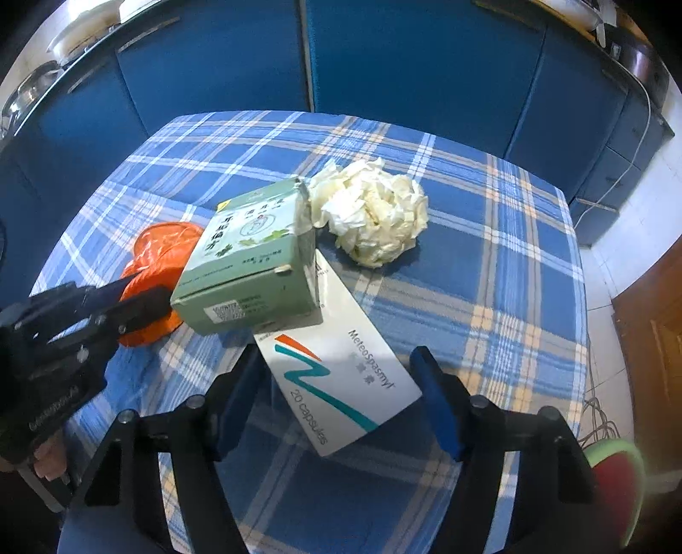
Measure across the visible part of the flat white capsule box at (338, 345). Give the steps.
True size ≈ 4.8 cm
Opposite edges: (280, 387), (371, 322)
Size in the image = √((371 − 280)² + (387 − 322)²) = 112 px
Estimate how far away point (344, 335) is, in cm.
11.0
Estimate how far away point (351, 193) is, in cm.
11.7
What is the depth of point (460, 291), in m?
0.139
